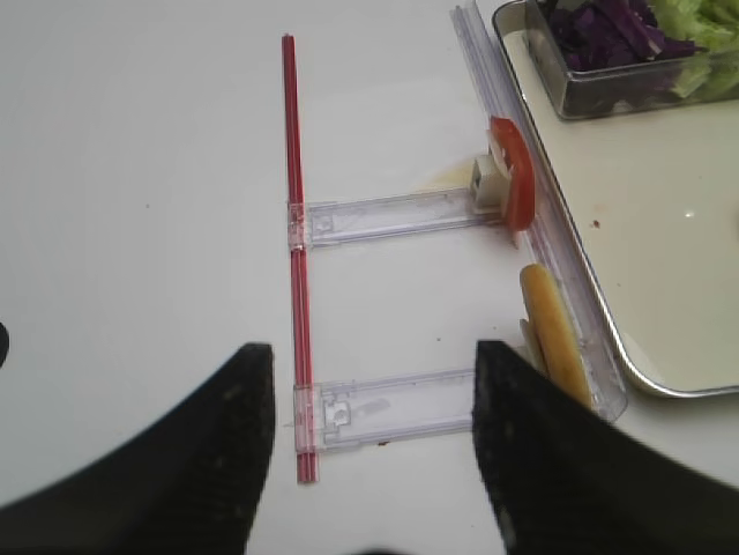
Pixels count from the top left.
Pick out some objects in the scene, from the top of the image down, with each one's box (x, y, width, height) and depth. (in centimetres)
clear plastic container: [525, 0, 214, 119], 43.3 cm
purple cabbage: [548, 0, 153, 72], 45.9 cm
white tray: [493, 2, 246, 395], 40.4 cm
red rod: [282, 35, 36, 448], 32.0 cm
orange handle: [491, 117, 45, 115], 35.6 cm

